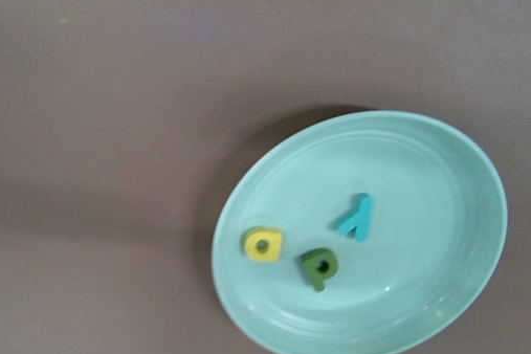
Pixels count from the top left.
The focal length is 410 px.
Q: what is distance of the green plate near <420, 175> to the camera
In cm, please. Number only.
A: 26.9
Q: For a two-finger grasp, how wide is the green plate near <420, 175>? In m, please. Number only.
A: 0.196
